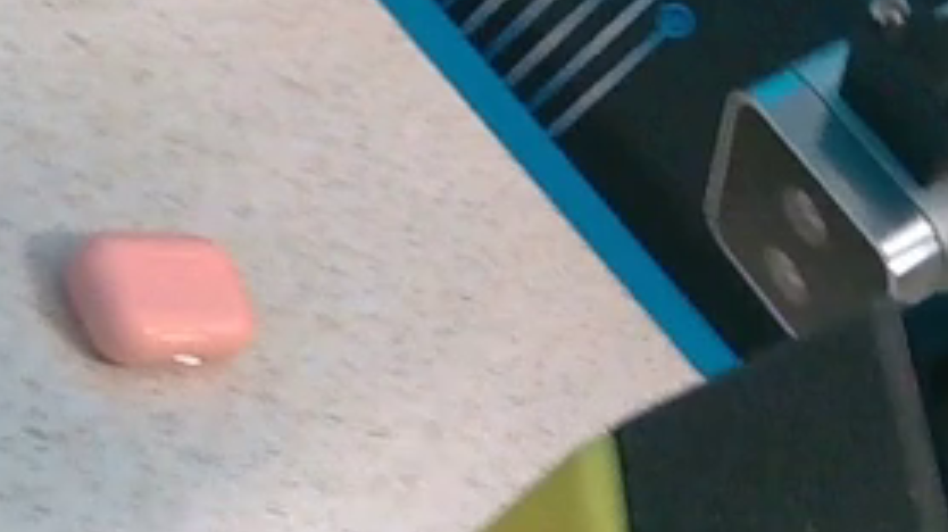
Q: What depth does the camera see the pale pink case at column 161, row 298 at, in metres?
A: Depth: 0.406 metres.
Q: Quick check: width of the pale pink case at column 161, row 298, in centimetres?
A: I'd estimate 5.6 centimetres.
